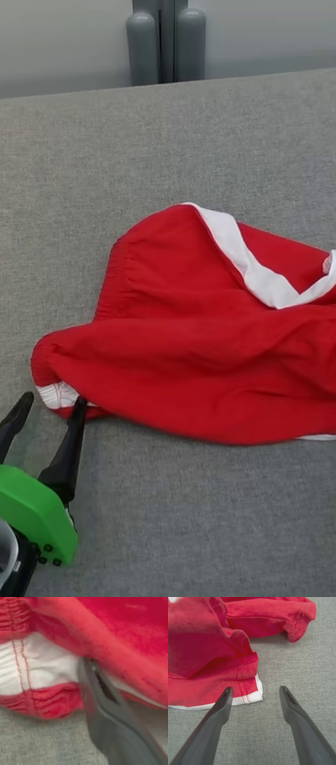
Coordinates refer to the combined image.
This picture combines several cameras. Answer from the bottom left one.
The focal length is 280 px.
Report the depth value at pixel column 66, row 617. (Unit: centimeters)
10 centimeters
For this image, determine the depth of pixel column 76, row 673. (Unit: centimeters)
11 centimeters
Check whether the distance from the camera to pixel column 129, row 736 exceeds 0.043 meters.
yes
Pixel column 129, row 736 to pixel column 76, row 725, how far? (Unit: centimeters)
5 centimeters
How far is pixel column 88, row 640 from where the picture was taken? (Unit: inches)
4 inches
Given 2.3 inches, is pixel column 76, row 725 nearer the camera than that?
no
